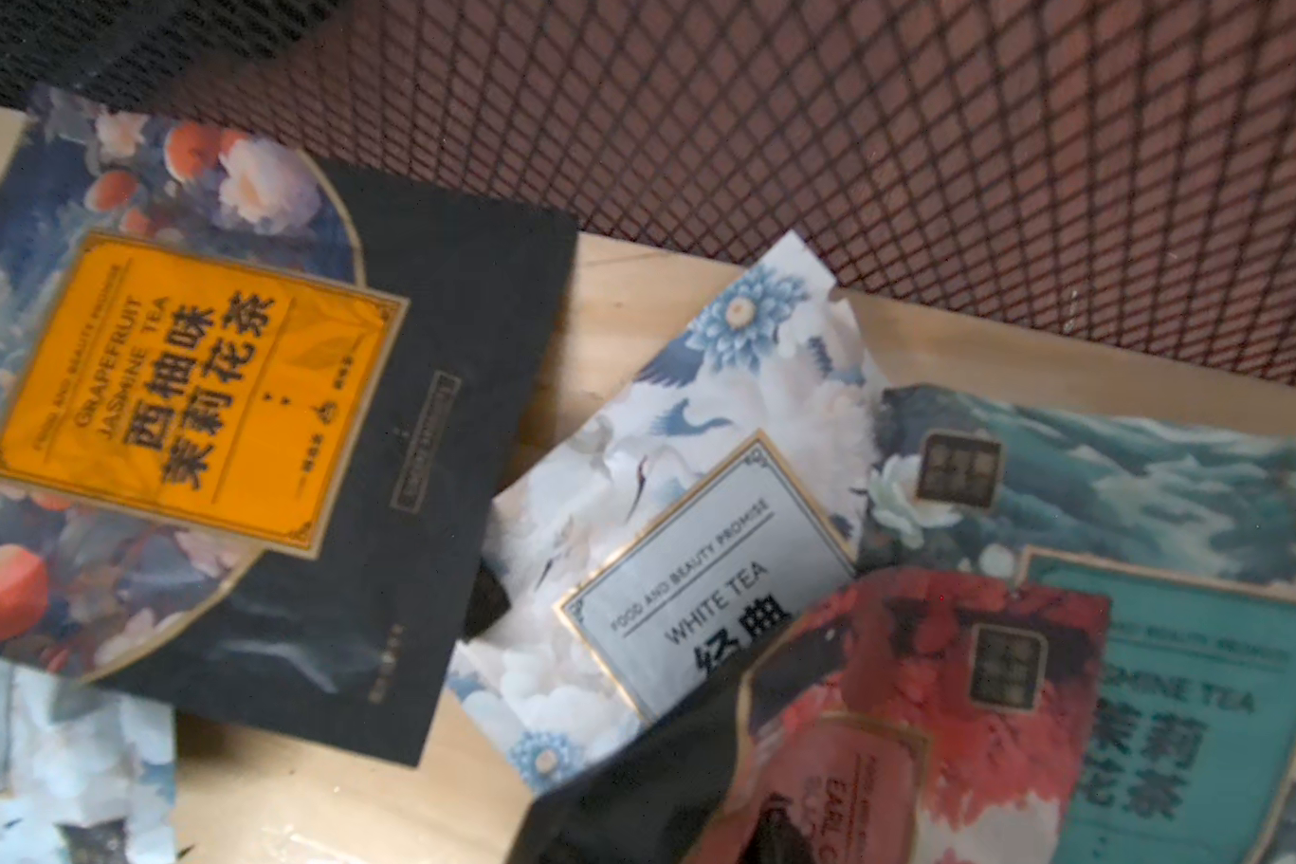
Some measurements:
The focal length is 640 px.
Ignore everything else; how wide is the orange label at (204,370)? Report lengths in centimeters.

5.3

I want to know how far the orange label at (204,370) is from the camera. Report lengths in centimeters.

9.7

